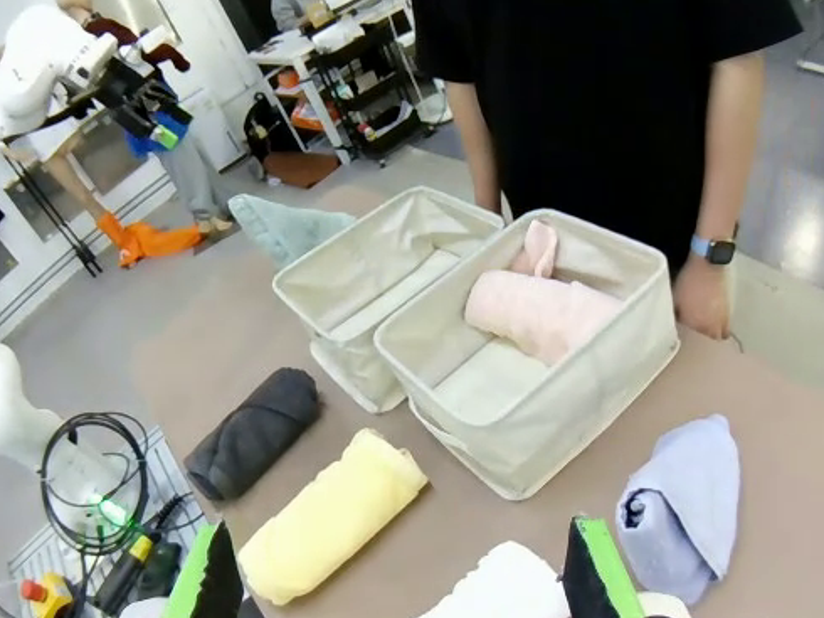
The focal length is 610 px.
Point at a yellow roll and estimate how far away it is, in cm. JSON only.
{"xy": [357, 495], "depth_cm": 63.3}
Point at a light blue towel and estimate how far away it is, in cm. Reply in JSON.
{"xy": [673, 532], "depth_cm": 42.2}
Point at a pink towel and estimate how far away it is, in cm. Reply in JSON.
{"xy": [547, 315], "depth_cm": 62.1}
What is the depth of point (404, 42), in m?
3.053
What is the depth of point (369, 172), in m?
3.243
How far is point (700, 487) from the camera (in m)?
0.492
